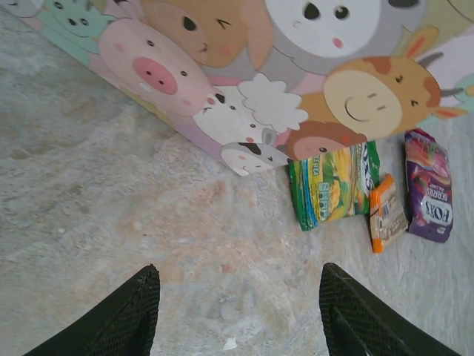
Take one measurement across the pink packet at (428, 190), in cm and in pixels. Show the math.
Real span: about 16.6 cm
Edges: (426, 133), (431, 240)
Apparent span = sqrt((431 - 426)^2 + (240 - 133)^2) = 107 px
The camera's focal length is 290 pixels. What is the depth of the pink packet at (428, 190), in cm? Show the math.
Distance = focal length * real span / apparent span = 290 * 16.6 / 107 = 45.0 cm
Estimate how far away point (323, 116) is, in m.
0.157
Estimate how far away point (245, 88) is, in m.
0.157
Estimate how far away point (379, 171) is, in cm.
37.8
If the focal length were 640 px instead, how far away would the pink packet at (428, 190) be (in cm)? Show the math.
Distance = focal length * real span / apparent span = 640 * 16.6 / 107 = 99.3 cm
